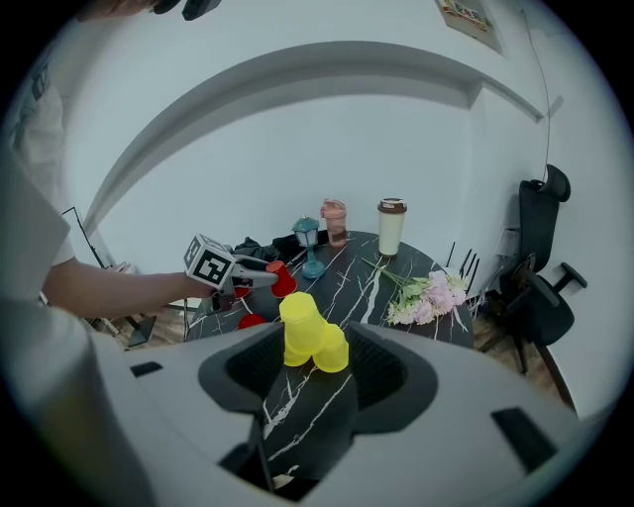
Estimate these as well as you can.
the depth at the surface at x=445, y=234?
72.5 centimetres

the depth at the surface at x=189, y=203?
70.7 centimetres

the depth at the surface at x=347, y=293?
38.8 centimetres

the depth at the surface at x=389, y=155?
55.9 centimetres

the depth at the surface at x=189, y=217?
75.4 centimetres

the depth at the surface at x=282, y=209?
71.5 centimetres

